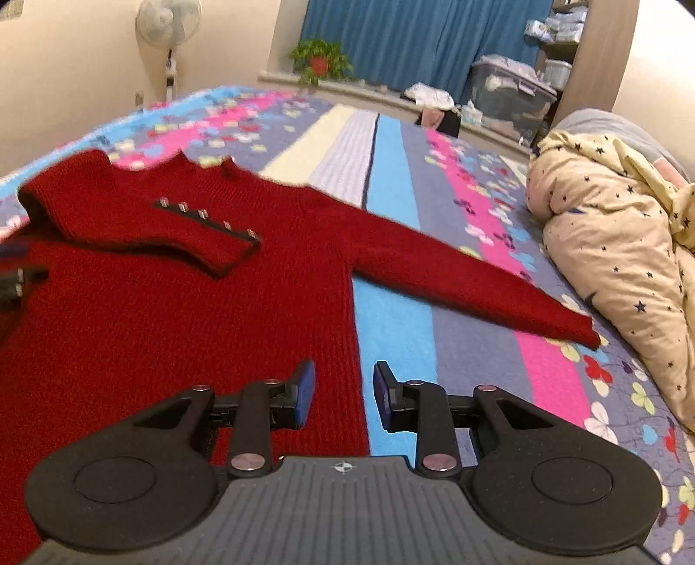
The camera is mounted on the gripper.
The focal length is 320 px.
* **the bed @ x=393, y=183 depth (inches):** 27
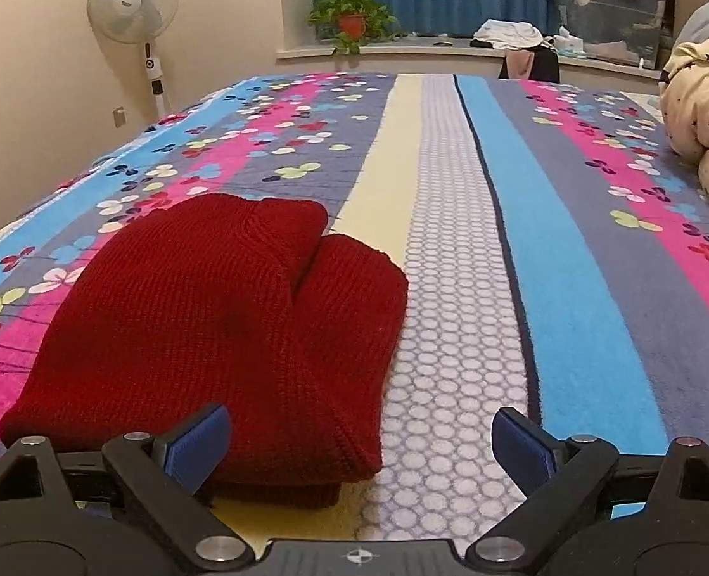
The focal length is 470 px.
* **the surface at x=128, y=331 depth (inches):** 11
